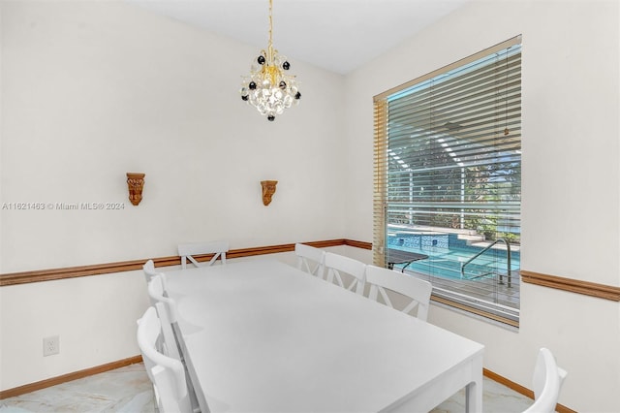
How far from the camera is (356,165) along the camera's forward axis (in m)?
3.26

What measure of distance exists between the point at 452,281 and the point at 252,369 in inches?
76.3

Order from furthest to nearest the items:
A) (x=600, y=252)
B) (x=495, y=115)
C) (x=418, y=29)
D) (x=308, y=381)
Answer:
(x=418, y=29)
(x=495, y=115)
(x=600, y=252)
(x=308, y=381)

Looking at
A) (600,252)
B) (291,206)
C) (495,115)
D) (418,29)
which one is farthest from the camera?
(291,206)

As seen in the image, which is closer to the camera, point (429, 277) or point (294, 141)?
point (429, 277)

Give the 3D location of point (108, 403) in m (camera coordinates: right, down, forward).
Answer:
(-1.25, 1.23, 1.86)

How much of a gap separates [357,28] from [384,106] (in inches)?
29.1

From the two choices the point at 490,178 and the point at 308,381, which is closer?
the point at 308,381

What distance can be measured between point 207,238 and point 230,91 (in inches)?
52.7

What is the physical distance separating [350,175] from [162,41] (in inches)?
84.4

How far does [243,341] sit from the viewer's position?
1.08 metres

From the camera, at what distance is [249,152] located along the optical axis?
2822 mm

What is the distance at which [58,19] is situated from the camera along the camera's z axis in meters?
2.02

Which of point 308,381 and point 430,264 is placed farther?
point 430,264

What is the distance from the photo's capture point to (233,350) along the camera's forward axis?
3.35ft

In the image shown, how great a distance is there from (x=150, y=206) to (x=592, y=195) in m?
2.86

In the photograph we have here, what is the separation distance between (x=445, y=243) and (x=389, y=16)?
1.85m

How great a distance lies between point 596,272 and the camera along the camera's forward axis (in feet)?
5.19

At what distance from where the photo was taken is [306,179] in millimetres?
3209

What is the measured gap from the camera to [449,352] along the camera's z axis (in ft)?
3.32

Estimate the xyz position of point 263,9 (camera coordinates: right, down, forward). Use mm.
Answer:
(-354, -1516, 2299)

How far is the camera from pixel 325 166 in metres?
3.35

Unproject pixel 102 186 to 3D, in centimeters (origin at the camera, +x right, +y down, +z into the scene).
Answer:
(-152, -14, 218)
